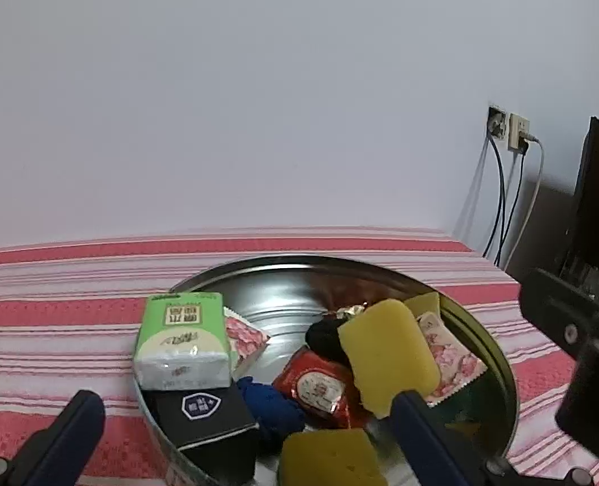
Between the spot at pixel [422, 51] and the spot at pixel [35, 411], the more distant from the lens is the spot at pixel [422, 51].
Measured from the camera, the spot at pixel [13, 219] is 16.8 inches away.
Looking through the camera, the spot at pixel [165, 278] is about 16.1 inches away.
